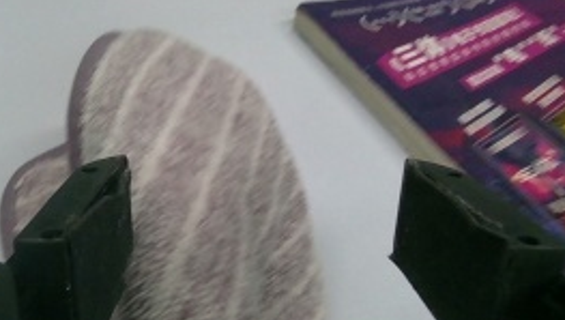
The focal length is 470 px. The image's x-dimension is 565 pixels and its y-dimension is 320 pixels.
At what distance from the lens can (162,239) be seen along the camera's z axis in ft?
0.376

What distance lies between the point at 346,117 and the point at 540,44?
0.139m

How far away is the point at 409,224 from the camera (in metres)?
0.090

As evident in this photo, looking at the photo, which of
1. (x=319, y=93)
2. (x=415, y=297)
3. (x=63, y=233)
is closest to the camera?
(x=63, y=233)

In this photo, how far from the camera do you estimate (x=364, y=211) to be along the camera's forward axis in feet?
0.687

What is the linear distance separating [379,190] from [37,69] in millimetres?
187

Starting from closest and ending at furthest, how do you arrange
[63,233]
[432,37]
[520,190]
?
[63,233] → [520,190] → [432,37]

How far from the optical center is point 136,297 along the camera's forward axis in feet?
0.337

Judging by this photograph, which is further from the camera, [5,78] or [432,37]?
[432,37]

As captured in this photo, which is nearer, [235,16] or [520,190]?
[520,190]

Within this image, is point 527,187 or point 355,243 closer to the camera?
point 355,243

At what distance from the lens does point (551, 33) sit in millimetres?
308

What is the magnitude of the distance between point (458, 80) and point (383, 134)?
5.9 cm

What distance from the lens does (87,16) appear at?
0.894 feet

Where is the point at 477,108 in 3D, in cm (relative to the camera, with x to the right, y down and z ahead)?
(9.8, -2.6, 25.3)

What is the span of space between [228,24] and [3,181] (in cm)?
16.0

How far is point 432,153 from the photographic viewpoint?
22.7 cm

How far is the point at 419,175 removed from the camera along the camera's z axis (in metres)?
0.087

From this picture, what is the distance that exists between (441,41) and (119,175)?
0.248 m

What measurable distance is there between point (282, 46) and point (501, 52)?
0.127 metres

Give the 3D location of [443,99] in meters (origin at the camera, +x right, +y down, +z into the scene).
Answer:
(0.081, -0.031, 0.253)

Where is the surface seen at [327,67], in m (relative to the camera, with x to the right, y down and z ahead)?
(0.024, -0.052, 0.270)

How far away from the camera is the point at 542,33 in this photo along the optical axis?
12.09 inches
